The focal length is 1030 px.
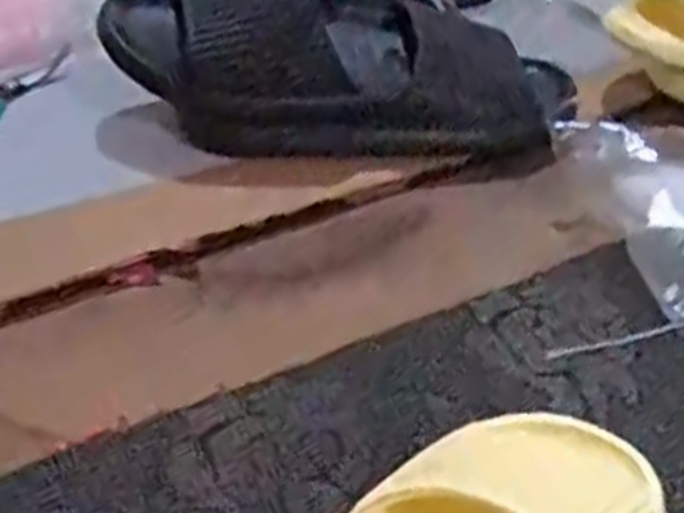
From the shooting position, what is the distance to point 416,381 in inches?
20.34

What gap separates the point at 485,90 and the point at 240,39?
0.16 m

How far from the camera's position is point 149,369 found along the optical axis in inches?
22.59

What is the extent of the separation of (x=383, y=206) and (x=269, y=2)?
0.577ft

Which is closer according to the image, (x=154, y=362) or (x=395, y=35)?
(x=154, y=362)

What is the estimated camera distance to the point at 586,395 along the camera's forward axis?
524mm

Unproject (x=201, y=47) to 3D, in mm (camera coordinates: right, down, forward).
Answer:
(-88, -131, 648)

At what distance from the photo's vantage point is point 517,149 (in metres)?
0.66

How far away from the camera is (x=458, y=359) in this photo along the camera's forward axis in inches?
20.84

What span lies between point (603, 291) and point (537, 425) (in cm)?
13.8

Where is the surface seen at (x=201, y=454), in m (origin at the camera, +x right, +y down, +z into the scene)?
(-0.063, 0.089, 0.472)

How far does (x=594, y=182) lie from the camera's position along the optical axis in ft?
2.07

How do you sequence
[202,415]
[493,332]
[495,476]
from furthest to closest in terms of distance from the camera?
[493,332], [202,415], [495,476]

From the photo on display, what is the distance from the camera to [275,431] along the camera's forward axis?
0.49 meters

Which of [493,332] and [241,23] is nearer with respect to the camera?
[493,332]

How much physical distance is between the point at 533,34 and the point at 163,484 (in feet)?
1.62

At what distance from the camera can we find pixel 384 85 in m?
0.65

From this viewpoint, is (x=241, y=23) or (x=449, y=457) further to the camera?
(x=241, y=23)

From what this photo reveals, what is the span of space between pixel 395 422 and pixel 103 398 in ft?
0.56

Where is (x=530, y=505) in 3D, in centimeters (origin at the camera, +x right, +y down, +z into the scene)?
(6.9, 9.1, 37.9)

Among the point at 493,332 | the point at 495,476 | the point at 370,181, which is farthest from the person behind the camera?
the point at 370,181

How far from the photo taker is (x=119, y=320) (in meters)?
0.56

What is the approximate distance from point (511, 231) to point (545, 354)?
11.6cm
